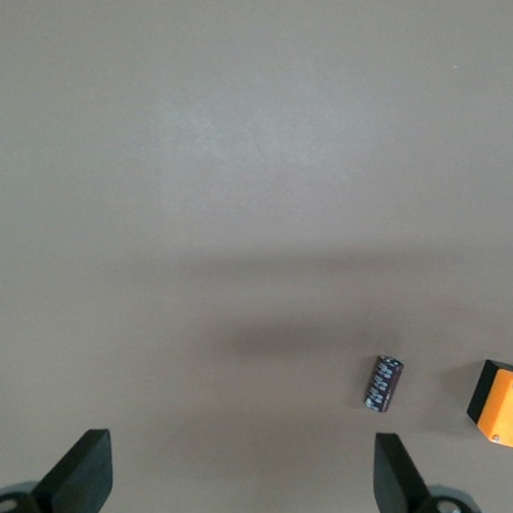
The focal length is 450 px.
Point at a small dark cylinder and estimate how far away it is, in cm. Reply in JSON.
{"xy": [384, 383], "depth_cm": 52.4}
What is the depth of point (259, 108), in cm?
49.2
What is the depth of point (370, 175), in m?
0.506
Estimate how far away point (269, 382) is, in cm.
55.5
